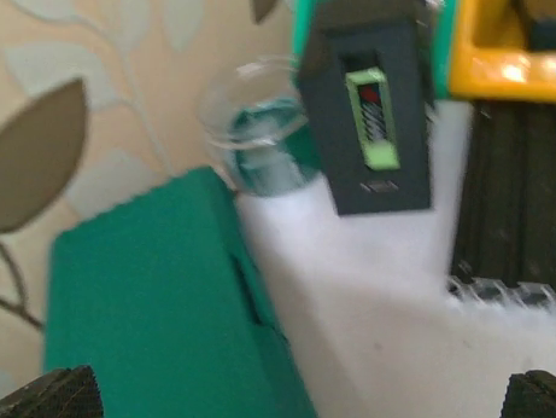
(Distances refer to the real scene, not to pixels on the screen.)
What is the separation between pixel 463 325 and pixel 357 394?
0.062 m

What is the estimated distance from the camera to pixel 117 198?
351mm

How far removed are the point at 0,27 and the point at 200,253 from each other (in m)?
0.171

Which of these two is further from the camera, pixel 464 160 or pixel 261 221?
pixel 261 221

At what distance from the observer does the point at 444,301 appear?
0.234 metres

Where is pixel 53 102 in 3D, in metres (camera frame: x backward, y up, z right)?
(-0.306, 0.067, -0.141)

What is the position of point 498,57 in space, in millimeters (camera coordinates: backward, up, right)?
(-279, 91, 133)

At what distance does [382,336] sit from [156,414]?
0.370 feet

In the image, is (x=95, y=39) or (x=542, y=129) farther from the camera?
(x=95, y=39)

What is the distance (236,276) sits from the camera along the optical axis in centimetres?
22.8

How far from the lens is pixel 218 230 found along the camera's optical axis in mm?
252

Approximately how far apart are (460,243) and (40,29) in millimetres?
271

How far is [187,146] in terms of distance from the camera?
0.399 meters

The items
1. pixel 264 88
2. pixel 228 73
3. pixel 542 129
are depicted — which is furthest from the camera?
pixel 228 73

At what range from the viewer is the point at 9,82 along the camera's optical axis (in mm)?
282

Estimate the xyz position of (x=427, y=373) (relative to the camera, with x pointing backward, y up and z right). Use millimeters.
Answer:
(-213, -77, 70)

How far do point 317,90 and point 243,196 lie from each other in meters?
0.128

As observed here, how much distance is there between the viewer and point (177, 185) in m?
0.292

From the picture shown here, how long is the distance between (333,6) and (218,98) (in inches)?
6.89

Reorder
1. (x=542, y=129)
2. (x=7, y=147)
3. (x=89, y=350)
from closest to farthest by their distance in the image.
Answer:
(x=89, y=350) → (x=542, y=129) → (x=7, y=147)

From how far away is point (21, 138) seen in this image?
29.2cm

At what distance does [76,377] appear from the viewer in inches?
3.49

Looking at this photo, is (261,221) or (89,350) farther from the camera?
(261,221)
